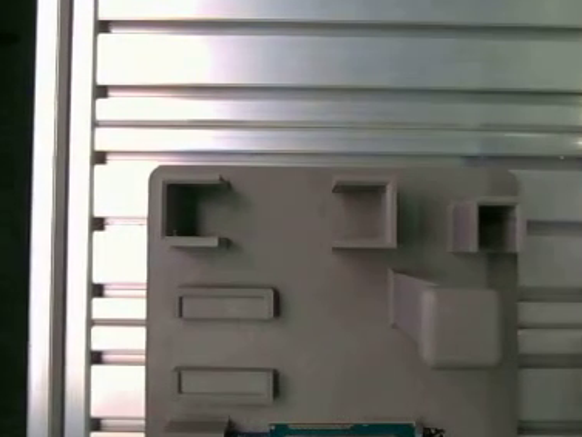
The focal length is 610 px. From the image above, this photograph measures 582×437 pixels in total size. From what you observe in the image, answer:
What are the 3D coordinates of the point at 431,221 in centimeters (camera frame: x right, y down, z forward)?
(8.3, 0.2, 35.8)

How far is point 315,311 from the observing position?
35.7 cm

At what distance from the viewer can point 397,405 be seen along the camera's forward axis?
354 mm

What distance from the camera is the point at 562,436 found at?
1.175ft

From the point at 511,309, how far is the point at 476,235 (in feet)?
0.223

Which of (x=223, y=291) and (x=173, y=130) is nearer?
(x=223, y=291)

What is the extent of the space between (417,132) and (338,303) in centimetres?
11.3

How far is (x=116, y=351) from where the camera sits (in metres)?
0.367

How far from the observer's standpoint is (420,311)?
8.85 inches

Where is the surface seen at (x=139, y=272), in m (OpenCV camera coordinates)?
(-0.090, 0.032, 0.367)

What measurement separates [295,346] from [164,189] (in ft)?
0.388

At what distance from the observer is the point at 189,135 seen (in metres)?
0.370

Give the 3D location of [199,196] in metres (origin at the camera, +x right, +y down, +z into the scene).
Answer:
(-0.053, -0.013, 0.361)

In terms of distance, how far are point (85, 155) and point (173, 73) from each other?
72mm

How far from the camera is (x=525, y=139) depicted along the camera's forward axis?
0.366 meters

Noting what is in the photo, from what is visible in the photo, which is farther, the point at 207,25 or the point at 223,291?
the point at 207,25

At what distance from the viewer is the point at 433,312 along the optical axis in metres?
0.219

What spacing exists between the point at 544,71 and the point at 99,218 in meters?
0.284

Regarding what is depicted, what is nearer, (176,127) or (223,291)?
(223,291)

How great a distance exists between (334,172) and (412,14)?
108mm

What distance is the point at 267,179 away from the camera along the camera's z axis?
1.184 ft
